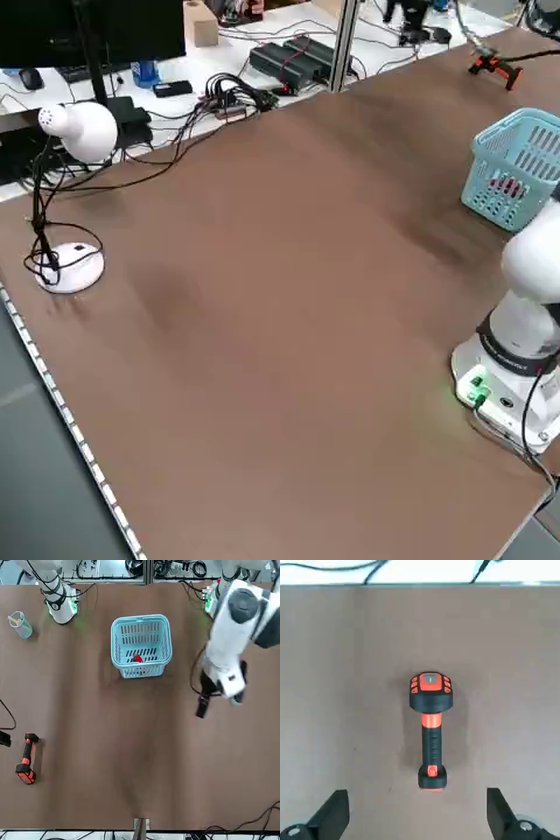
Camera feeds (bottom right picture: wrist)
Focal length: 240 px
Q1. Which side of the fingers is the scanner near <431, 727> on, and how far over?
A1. With respect to the gripper tips, the lateral displacement of the scanner near <431, 727> is 5 mm to the right.

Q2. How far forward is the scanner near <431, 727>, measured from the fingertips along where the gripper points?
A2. Along the tool axis, the scanner near <431, 727> sits beyond the tool tip by 222 mm.

